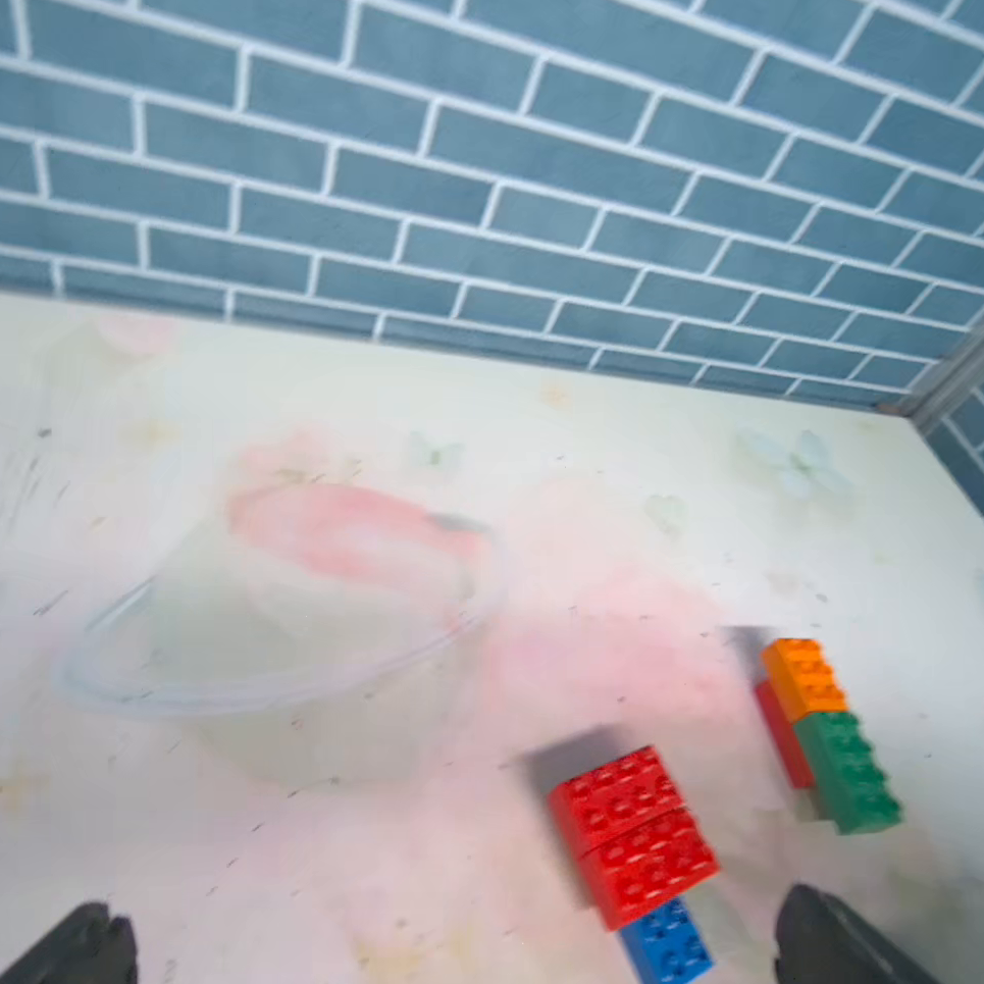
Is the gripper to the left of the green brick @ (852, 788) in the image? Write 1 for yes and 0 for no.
1
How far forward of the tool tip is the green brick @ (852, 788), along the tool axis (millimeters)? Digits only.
217
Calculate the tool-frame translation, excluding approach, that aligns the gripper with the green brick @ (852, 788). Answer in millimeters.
right 224, then down 211
